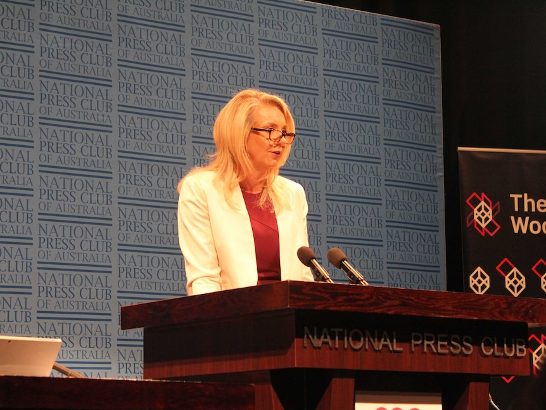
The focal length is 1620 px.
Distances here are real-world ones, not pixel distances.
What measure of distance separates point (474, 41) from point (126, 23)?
123 inches

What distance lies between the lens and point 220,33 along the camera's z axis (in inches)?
365

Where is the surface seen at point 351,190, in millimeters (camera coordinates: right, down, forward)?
(477, -89, 9891)

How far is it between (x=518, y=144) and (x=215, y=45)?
267 cm

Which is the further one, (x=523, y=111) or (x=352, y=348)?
(x=523, y=111)

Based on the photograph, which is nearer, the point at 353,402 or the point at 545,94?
the point at 353,402

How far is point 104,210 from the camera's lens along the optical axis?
27.0ft

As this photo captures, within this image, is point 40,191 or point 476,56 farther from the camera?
point 476,56

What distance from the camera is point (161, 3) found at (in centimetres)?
891

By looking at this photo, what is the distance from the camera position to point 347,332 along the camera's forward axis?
3.66 meters

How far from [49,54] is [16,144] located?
0.56 metres

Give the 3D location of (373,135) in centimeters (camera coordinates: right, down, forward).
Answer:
(63, -43, 1019)

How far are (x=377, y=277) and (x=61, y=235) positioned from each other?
258cm

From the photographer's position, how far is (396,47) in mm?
10570

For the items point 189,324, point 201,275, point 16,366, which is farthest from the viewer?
point 201,275

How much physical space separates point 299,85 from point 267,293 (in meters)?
6.33

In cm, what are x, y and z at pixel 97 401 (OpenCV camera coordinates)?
(-27, 30, 252)

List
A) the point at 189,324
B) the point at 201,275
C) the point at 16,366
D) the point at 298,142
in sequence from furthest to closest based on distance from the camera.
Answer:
the point at 298,142 > the point at 201,275 > the point at 189,324 > the point at 16,366

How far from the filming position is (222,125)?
19.1 ft

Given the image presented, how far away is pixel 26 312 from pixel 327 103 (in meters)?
2.91

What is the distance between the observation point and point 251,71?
9.48 metres

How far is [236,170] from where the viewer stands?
5.76 meters

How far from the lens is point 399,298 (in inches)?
147
